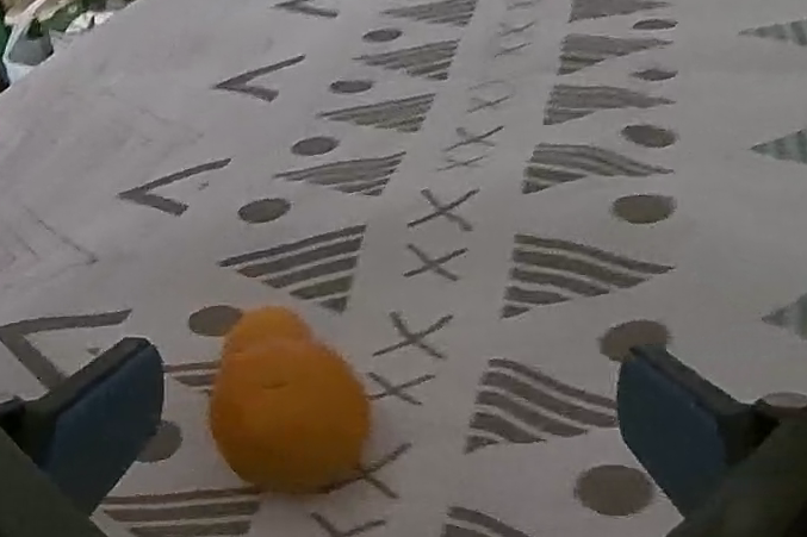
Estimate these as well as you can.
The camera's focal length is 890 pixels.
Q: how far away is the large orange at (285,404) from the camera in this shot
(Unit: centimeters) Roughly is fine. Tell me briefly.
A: Looking through the camera, the large orange at (285,404) is about 20 cm away.
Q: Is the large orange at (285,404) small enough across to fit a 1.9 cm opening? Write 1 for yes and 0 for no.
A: 0
